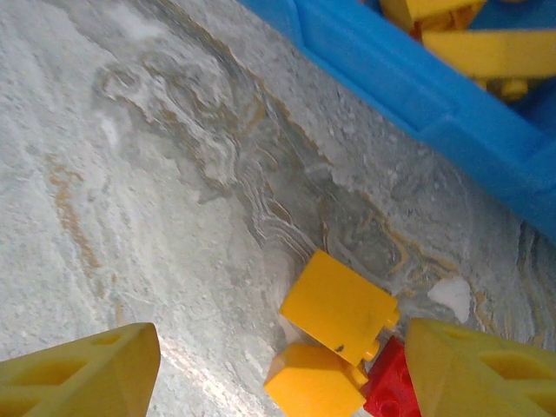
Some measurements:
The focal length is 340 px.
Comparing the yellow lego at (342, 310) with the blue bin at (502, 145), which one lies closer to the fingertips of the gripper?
the yellow lego
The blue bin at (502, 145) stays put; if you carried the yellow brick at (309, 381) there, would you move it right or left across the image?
right
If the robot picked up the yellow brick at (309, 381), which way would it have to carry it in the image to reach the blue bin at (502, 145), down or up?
up
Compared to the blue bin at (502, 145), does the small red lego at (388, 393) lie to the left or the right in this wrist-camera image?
left
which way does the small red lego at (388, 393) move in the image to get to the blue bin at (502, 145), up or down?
up
